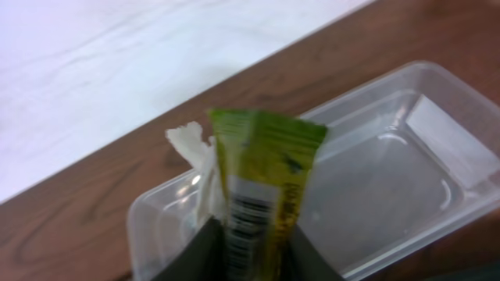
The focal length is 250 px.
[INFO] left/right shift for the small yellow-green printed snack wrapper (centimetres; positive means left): -0.6
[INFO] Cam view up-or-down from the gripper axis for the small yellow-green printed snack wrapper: up
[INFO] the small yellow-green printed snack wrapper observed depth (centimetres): 6.7
